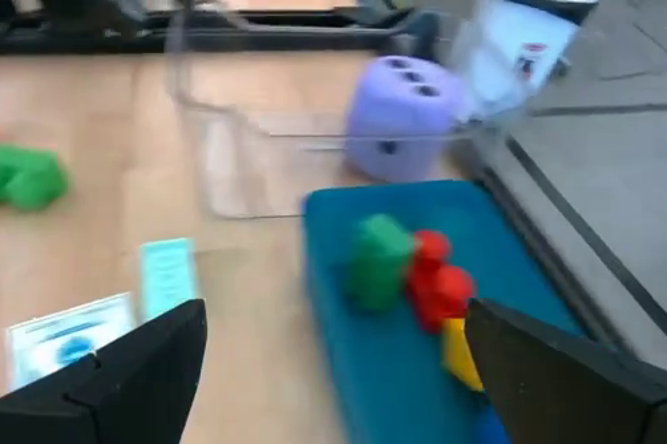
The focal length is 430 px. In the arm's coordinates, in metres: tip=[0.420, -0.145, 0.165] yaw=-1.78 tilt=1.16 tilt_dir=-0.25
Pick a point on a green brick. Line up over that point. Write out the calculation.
Green brick: at (384, 243)
Spot straight below the gripper: below the image
Error right in the image ~ 0.050 m
Error up in the image ~ 0.113 m
Image right, in the arm's axes = (cos(yaw), sin(yaw)) = (cos(-1.78), sin(-1.78)) = (-0.208, -0.978)
Image up, in the arm's axes = (-sin(yaw), cos(yaw)) = (0.978, -0.208)
Move = error right * image right + error up * image up = 0.050 * (-0.208, -0.978) + 0.113 * (0.978, -0.208) = (0.100, -0.072) m
New position = tip + move = (0.420, -0.145) + (0.100, -0.072) = (0.520, -0.217) m
Distance to move = sqrt(0.100**2 + (-0.072)**2) = 0.123 m
Lined up before moving (within 0.02 m)? 0.123 >= 0.02, so no
